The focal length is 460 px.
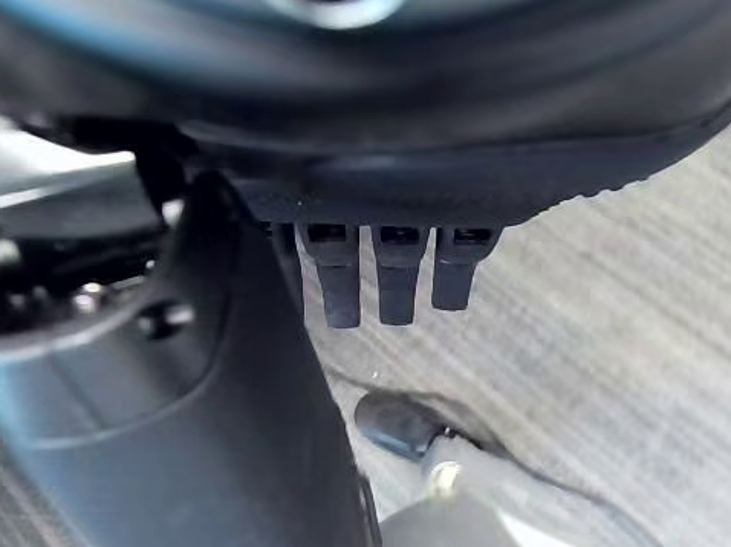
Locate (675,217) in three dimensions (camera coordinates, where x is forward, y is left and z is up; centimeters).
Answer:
(60.8, -42.0, 7.6)

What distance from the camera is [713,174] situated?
61.5cm

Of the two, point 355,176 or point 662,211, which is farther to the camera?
point 662,211

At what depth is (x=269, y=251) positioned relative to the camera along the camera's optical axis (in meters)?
0.066

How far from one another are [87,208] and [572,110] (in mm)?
60

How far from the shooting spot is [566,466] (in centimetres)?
54.7

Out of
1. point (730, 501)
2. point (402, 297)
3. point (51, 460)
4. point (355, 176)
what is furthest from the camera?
point (730, 501)

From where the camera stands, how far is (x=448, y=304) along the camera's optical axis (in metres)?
0.164

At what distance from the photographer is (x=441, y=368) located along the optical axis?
0.607 meters

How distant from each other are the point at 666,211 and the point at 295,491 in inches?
27.42

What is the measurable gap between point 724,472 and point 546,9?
2.146ft

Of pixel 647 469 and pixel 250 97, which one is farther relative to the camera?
pixel 647 469

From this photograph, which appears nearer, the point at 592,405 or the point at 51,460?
the point at 51,460

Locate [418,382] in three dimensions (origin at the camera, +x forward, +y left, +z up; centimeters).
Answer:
(60.6, -6.9, -14.5)

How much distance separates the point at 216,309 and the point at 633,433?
62.3cm

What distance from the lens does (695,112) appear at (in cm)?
6.4

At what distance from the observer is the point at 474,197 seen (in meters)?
0.081

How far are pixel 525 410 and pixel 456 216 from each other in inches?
21.69

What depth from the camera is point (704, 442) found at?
0.517m

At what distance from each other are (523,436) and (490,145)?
1.898 ft

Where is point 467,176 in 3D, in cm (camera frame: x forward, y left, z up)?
(7.3, -1.6, 1.5)

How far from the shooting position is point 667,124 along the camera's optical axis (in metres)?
0.065

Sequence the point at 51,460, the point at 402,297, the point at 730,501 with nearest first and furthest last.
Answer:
1. the point at 51,460
2. the point at 402,297
3. the point at 730,501
